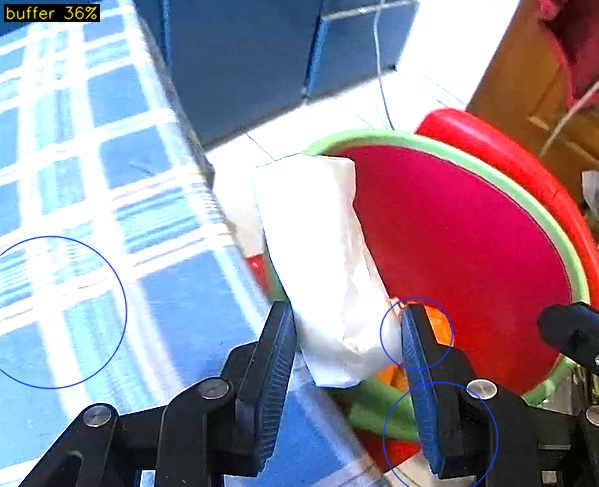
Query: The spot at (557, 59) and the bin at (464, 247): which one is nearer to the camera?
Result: the bin at (464, 247)
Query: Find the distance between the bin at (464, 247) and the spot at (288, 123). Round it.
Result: 72 cm
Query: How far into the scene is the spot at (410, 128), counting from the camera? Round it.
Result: 105 cm
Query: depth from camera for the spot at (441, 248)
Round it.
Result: 39 cm
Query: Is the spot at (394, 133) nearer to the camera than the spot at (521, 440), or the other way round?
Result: the spot at (521, 440)
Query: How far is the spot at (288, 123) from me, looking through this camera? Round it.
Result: 99 cm
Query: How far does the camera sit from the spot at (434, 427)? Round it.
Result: 7 cm
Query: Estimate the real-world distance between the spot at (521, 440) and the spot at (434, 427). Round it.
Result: 2 cm
